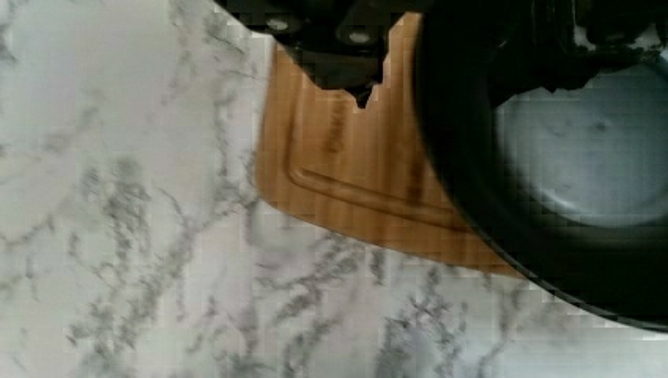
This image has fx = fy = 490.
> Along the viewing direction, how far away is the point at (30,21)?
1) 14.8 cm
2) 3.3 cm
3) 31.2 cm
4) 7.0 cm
3) 31.2 cm
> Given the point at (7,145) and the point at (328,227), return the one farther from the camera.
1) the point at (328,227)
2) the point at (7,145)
2) the point at (7,145)
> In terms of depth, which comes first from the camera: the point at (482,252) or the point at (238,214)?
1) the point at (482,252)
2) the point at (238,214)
1) the point at (482,252)
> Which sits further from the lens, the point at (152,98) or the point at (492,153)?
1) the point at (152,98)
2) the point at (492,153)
1) the point at (152,98)
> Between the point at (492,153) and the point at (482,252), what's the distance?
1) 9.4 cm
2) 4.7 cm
2) 4.7 cm
